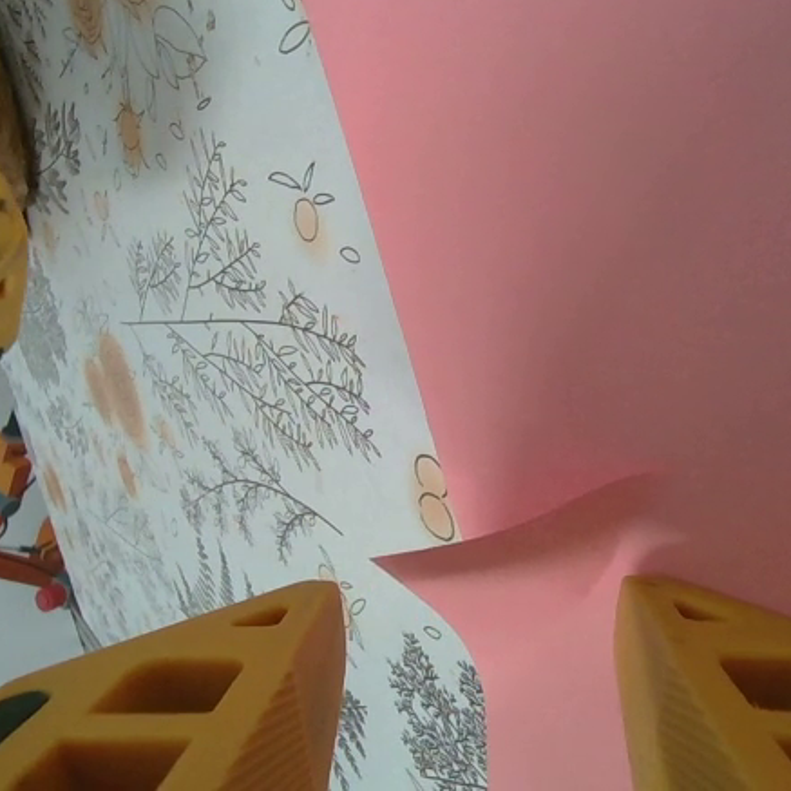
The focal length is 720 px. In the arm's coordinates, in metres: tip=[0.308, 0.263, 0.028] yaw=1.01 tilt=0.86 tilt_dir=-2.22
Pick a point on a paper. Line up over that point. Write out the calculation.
Paper: at (712, 194)
Where the gripper would land: (539, 579)
Error right in the picture ~ 0.017 m
Error up in the picture ~ 0.054 m
Picture right, in the arm's axes = (cos(yaw), sin(yaw)) = (cos(1.01), sin(1.01)) = (0.532, 0.847)
Picture up, in the arm's axes = (-sin(yaw), cos(yaw)) = (-0.847, 0.532)
Move = error right * picture right + error up * picture up = 0.017 * (0.532, 0.847) + 0.054 * (-0.847, 0.532) = (-0.037, 0.043) m
Target = tip + move = (0.308, 0.263) + (-0.037, 0.043) = (0.271, 0.306) m
Length of the move = sqrt((-0.037)**2 + 0.043**2) = 0.057 m
Lined up to begin with (within 0.02 m)? 0.057 >= 0.02, so no
